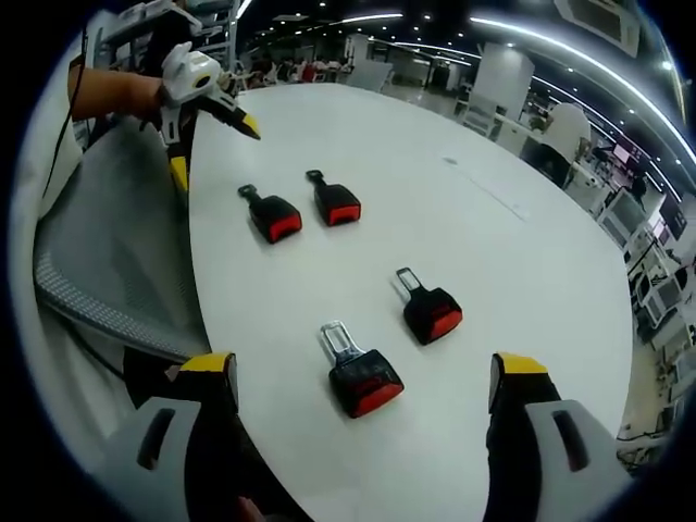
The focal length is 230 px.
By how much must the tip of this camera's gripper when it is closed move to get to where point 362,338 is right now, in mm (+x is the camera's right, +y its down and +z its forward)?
(5, 18, 99)

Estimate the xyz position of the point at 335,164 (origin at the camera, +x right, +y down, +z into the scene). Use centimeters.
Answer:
(-3.9, -20.1, 45.6)

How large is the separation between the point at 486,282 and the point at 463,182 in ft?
1.11

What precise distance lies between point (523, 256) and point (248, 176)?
563 millimetres

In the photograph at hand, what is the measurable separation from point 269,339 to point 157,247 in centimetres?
22.0

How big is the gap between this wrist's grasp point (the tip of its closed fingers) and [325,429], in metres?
0.10

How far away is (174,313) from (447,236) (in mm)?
403

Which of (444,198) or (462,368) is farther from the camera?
(444,198)

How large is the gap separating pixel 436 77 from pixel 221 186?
4.09 meters

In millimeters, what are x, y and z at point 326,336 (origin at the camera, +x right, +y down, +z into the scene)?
(-27, 76, 220)

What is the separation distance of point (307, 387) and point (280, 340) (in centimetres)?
5.4

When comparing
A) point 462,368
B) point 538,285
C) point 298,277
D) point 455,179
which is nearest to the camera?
point 462,368

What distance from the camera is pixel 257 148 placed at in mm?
484

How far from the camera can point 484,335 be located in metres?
0.24

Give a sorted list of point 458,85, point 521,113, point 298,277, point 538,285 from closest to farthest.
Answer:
1. point 298,277
2. point 538,285
3. point 521,113
4. point 458,85

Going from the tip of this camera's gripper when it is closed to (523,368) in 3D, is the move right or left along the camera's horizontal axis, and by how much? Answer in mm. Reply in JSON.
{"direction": "right", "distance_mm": 74}

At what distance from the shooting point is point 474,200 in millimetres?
470

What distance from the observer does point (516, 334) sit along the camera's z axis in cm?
24.6

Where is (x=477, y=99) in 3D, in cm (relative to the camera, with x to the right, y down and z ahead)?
(185.5, -240.8, 245.8)

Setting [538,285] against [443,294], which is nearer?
[443,294]

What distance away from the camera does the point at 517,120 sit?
2172mm

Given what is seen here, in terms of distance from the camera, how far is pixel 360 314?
24.3 centimetres

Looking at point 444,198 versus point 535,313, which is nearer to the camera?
point 535,313

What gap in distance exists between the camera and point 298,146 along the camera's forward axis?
0.50 metres

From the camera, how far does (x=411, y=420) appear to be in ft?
0.56

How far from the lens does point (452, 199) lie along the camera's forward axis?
44.8cm

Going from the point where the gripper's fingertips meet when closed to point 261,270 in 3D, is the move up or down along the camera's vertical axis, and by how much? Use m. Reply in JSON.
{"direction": "up", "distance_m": 0.049}
